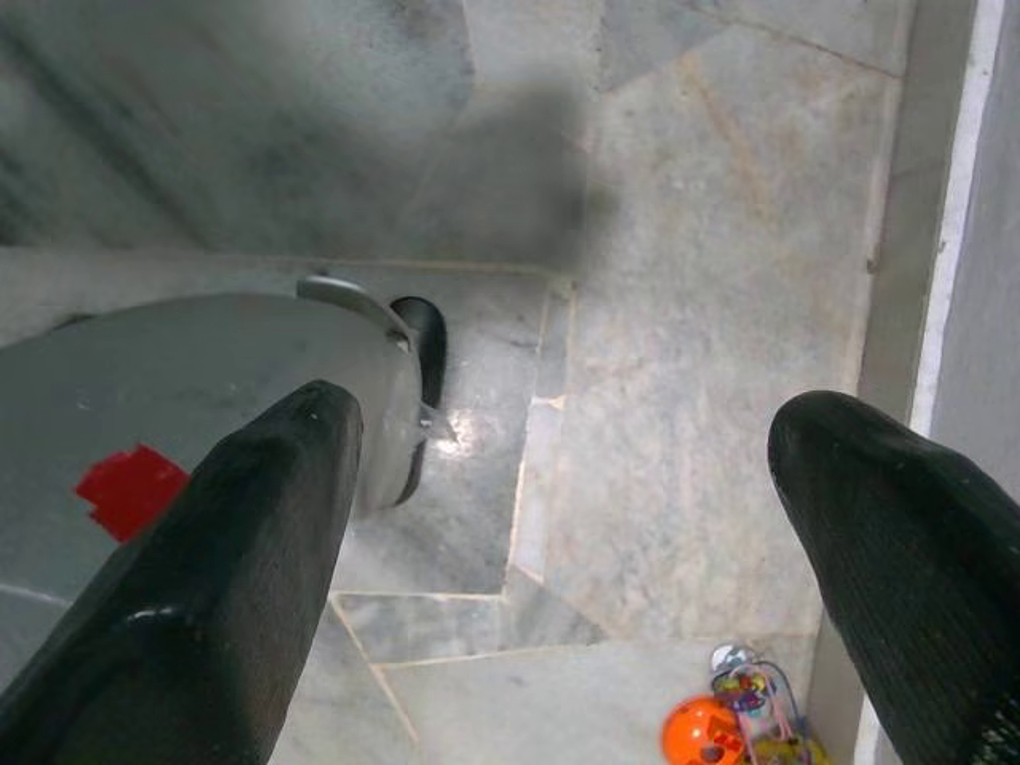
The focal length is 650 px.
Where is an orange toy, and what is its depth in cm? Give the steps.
Pixel: (702, 730)
Endpoints: (662, 729), (738, 729)
Size in the image = 738 − 662 = 76 px
Actual size ≈ 7.6 cm
Depth = focal length × actual size / size in the image = 650 × 7.6 / 76 = 65.0 cm
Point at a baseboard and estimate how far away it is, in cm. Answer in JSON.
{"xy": [939, 238], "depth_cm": 54.8}
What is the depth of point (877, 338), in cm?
61.6
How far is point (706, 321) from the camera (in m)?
0.627
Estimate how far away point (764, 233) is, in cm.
61.9
